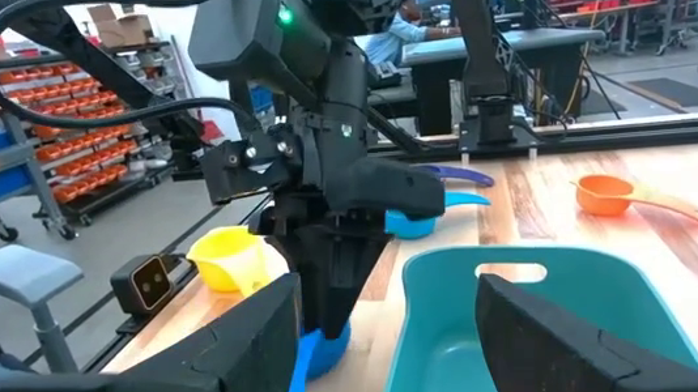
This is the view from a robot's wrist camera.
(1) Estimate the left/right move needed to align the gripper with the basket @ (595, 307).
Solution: 152 millimetres to the right
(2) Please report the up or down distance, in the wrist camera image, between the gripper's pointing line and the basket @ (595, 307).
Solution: 98 millimetres down
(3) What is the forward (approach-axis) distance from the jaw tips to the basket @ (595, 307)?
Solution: 146 millimetres
